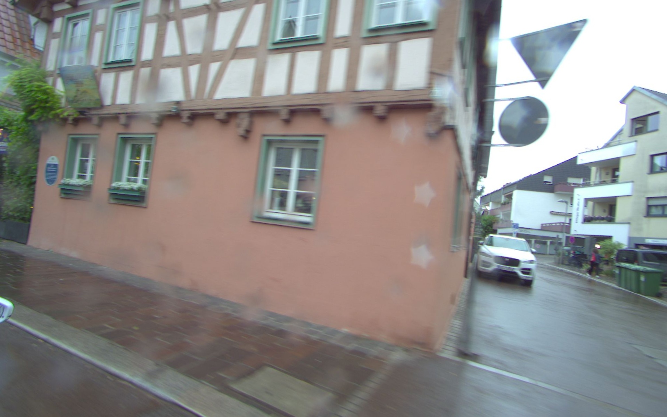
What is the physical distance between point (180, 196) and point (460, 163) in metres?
4.76

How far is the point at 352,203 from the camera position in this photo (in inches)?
186

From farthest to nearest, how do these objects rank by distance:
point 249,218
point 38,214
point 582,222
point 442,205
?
point 582,222, point 38,214, point 249,218, point 442,205

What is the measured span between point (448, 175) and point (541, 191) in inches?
2013

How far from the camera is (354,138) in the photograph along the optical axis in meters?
4.73

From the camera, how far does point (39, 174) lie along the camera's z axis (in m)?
7.74

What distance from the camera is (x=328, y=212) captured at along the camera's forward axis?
486 centimetres

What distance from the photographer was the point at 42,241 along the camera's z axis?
297 inches

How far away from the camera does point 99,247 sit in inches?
265

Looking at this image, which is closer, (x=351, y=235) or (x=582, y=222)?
(x=351, y=235)

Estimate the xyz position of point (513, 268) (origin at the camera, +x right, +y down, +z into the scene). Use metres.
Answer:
(6.18, 1.69, 11.87)

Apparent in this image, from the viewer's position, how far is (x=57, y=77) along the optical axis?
24.4 feet

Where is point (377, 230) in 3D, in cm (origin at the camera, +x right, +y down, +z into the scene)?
(56, 17, 455)

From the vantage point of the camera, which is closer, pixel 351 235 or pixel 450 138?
pixel 450 138

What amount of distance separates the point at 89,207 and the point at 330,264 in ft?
17.9

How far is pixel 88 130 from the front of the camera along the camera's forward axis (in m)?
7.09

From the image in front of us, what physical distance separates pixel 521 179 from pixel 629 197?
24618 mm

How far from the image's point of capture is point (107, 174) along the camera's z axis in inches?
266

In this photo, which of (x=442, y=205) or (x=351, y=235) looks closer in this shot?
(x=442, y=205)

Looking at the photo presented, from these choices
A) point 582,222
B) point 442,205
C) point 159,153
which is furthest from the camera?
point 582,222

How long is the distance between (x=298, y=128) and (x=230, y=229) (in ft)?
6.23

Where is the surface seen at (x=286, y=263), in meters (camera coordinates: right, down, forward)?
(-0.71, 0.64, 5.02)

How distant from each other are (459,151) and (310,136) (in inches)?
88.3
